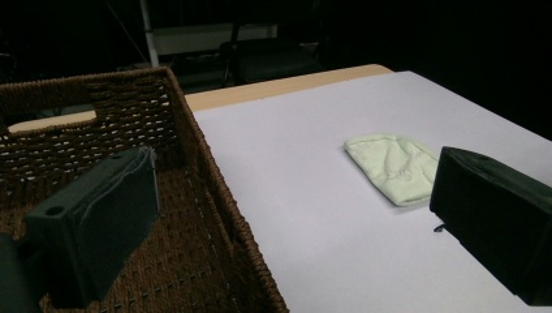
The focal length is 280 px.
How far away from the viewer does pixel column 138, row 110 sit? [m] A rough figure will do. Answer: 0.33 metres.
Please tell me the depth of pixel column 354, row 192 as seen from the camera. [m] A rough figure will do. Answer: 0.36 metres.
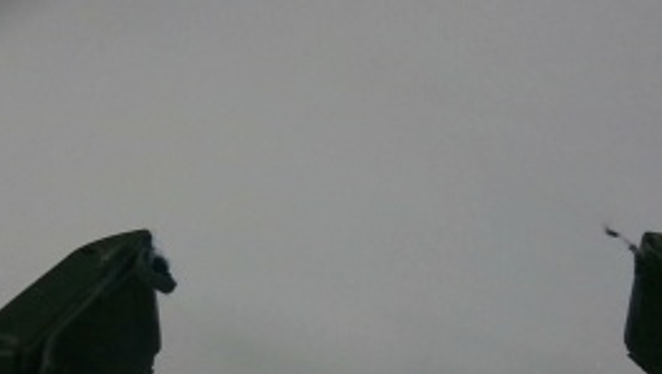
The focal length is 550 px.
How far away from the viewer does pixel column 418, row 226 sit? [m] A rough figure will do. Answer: 0.23 metres.
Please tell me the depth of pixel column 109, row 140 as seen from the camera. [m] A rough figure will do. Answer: 0.29 metres.
